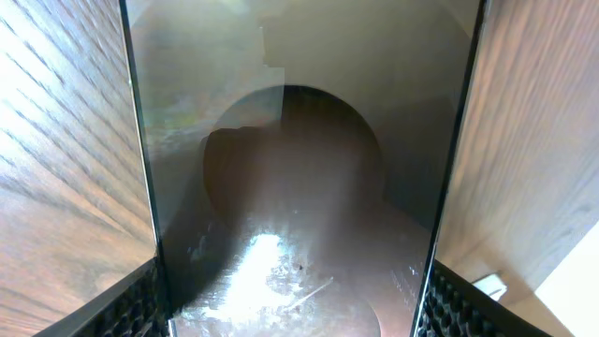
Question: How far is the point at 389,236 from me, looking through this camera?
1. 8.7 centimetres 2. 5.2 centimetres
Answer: 1. 8.7 centimetres

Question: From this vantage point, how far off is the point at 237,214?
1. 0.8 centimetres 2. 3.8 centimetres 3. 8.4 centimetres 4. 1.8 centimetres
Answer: 3. 8.4 centimetres

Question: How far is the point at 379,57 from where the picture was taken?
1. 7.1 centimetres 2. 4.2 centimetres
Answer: 1. 7.1 centimetres

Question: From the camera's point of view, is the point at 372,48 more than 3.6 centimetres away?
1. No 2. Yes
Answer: 2. Yes

